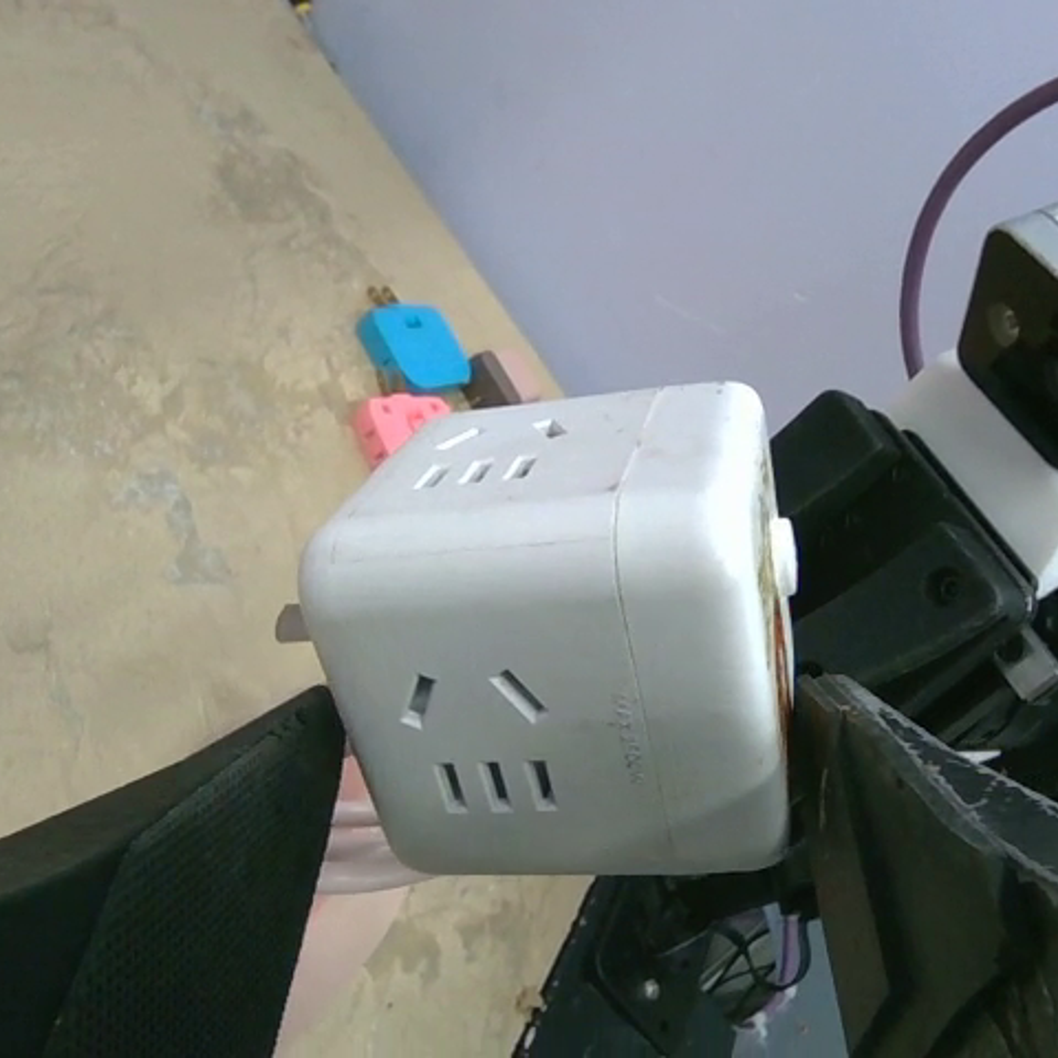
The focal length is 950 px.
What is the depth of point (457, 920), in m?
0.418
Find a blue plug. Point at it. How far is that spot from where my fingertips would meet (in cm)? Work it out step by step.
Where the fingertips would meet: pixel (580, 693), depth ~ 14.8 cm
Blue plug: pixel (406, 336), depth ~ 55.4 cm
Ahead = object depth - fingertip depth = 55.4 - 14.8 = 40.6 cm
Right of the fingertips ~ -12.4 cm
Down from the fingertips ~ -14.2 cm
Total distance = sqrt(ahead**2 + right**2 + down**2) = sqrt(40.6**2 + (-12.4)**2 + (-14.2)**2) = 44.8 cm
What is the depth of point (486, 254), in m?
0.730
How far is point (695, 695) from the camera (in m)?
0.117
